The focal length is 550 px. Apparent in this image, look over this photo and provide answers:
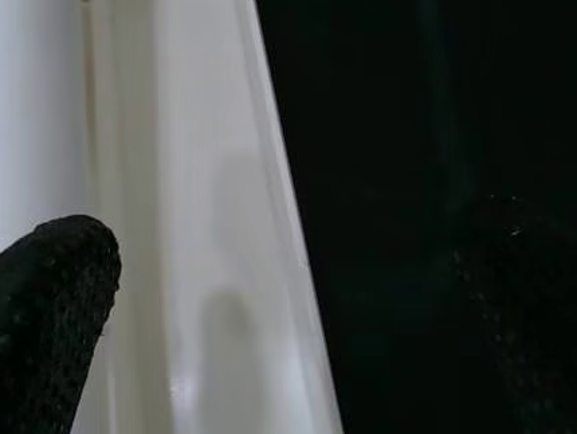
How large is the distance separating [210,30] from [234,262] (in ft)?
0.305

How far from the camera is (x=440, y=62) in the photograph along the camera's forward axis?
21.8cm

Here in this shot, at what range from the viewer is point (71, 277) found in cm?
8.0

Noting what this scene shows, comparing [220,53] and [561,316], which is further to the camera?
[220,53]

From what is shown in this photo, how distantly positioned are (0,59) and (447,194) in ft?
0.501

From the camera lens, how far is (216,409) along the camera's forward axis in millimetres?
169

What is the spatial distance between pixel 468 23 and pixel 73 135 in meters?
0.164

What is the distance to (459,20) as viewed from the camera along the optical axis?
22.4 cm

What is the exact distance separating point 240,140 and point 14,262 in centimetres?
12.5

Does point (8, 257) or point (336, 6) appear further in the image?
point (336, 6)

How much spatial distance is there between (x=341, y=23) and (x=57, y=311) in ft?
0.601

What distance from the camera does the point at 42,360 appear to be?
6.8 centimetres

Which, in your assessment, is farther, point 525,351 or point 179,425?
point 179,425

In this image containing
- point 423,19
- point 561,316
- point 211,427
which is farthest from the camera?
point 423,19

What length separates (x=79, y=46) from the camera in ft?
0.526

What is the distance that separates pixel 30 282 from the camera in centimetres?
7.1

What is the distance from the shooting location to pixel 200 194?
0.621 ft

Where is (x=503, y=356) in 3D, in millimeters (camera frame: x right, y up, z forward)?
(33, -21, 88)

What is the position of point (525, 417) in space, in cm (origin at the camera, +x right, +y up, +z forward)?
(3.4, -2.9, 8.4)

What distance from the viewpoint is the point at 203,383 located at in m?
0.171

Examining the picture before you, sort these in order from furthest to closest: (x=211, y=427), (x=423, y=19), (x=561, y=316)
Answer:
1. (x=423, y=19)
2. (x=211, y=427)
3. (x=561, y=316)

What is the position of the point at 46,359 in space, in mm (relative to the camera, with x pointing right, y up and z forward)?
(-31, -18, 69)

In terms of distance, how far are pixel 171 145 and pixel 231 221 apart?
37 millimetres
